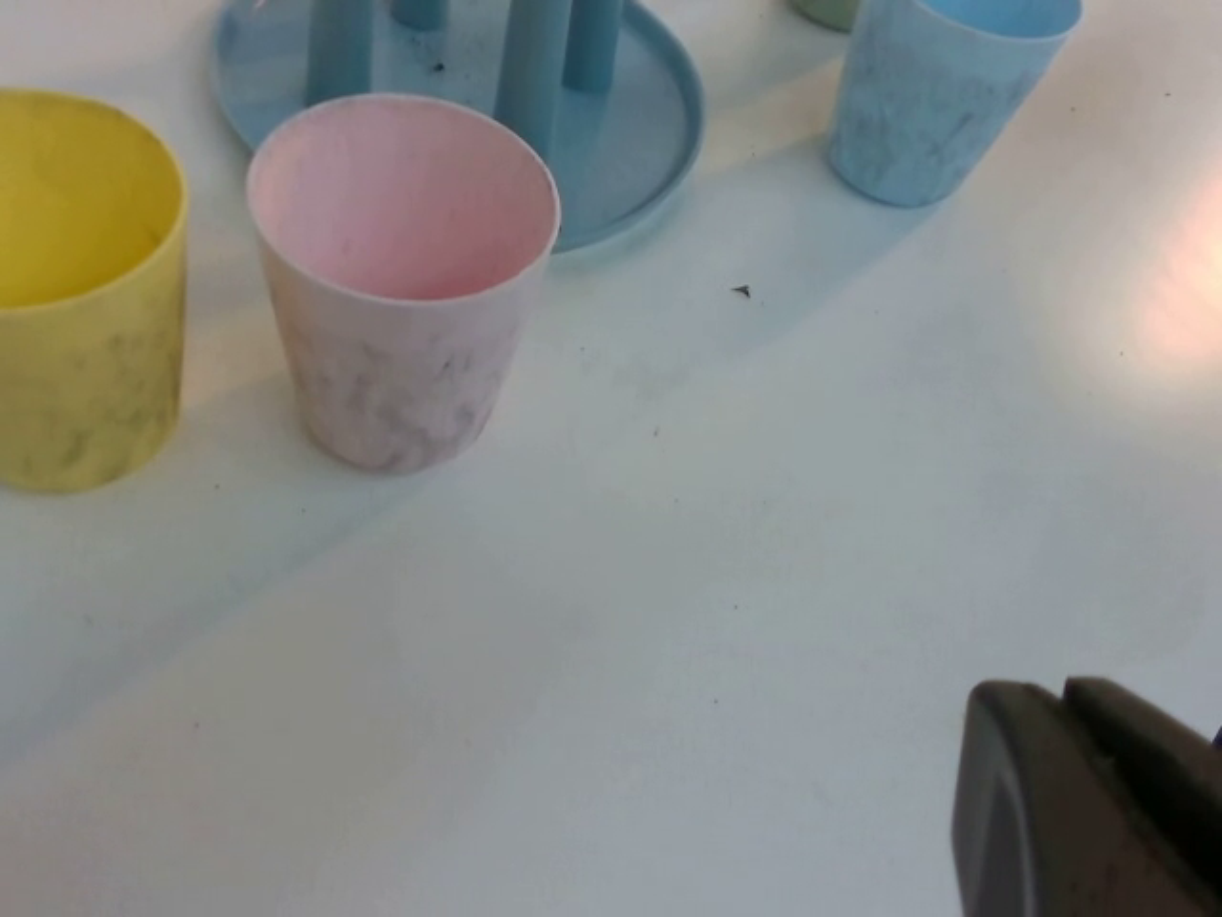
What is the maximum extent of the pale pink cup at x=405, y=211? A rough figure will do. About 104 millimetres
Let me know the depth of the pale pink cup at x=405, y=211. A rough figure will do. About 338 millimetres
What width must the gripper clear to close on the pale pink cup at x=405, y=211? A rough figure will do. About 74 millimetres
